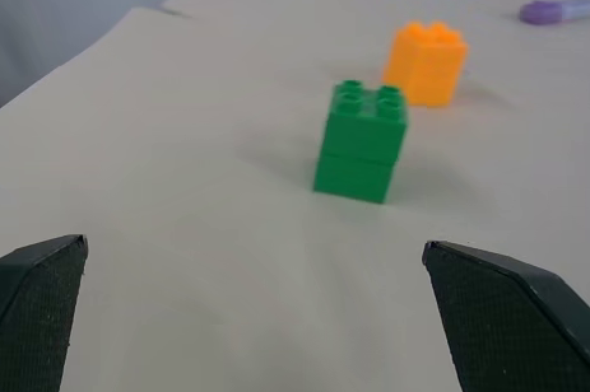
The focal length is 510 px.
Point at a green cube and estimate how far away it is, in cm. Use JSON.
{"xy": [366, 127], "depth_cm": 20.2}
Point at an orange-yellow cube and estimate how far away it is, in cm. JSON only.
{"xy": [424, 64], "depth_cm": 28.5}
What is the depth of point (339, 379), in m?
0.135
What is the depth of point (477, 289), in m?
0.084
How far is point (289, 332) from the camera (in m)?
0.149
